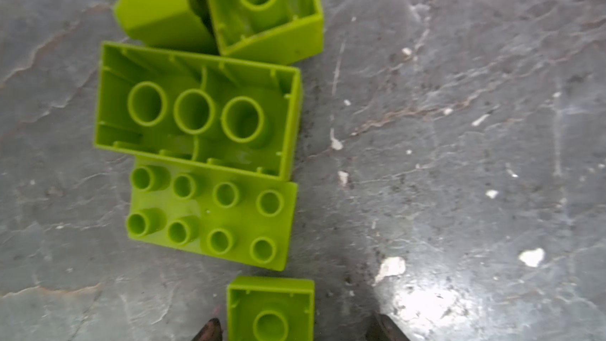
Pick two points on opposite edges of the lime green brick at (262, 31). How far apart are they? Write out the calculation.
Actual size ≈ 3.3 cm
Endpoints: (213, 31), (322, 31)
Size in pixels = 322 − 213 = 109 px
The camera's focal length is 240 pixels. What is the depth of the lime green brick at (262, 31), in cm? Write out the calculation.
Distance = focal length × actual size / size in pixels = 240 × 3.3 / 109 = 7.3 cm
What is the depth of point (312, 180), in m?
0.095
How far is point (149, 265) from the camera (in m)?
0.105
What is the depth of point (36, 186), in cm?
10.7
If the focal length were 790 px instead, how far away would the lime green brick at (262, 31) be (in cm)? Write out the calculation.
Distance = focal length × actual size / size in pixels = 790 × 3.3 / 109 = 23.9 cm
